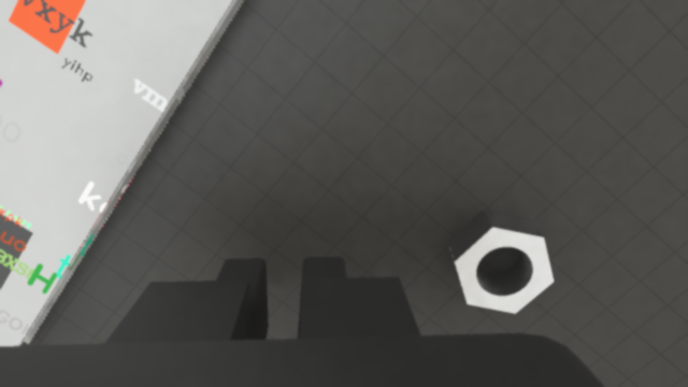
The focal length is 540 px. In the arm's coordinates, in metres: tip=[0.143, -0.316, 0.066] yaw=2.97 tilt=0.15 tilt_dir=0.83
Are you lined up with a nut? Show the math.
Nut: at (506, 282)
Spot straight below the gripper: (293, 262)
Offset right in the picture ≈ 0.066 m
Offset up in the picture ≈ -0.002 m
Picture right, in the arm's axes = (cos(yaw), sin(yaw)) = (cos(2.97), sin(2.97)) = (-0.985, 0.171)
Picture up, in the arm's axes = (-sin(yaw), cos(yaw)) = (-0.171, -0.985)
Move = offset right · picture right + offset up · picture up = 0.066 · (-0.985, 0.171) + (-0.002) · (-0.171, -0.985) = (-0.065, 0.013) m
New position = tip + move = (0.143, -0.316) + (-0.065, 0.013) = (0.078, -0.303) m
Length of the move = √((-0.065)² + 0.013²) = 0.066 m
Lined up (within 0.02 m)? 0.066 ≥ 0.02, so no
